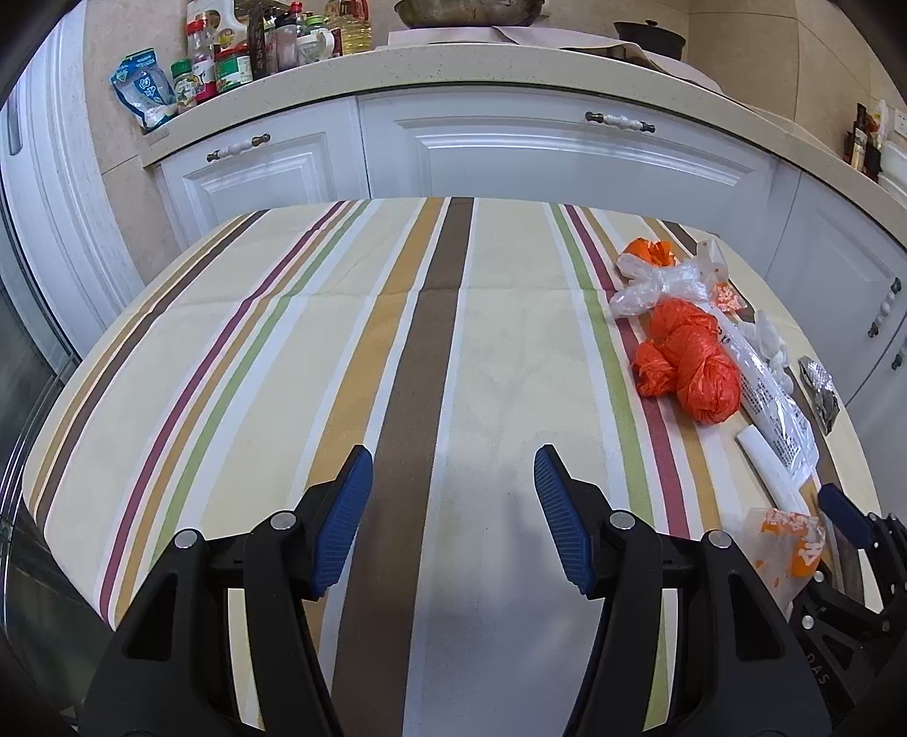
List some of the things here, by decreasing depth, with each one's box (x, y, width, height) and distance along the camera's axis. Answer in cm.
- orange plastic bag: [623, 238, 53, 28], 25.5 cm
- clear plastic bag: [609, 253, 105, 66], 21.4 cm
- orange plastic bag: [633, 298, 108, 126], 16.4 cm

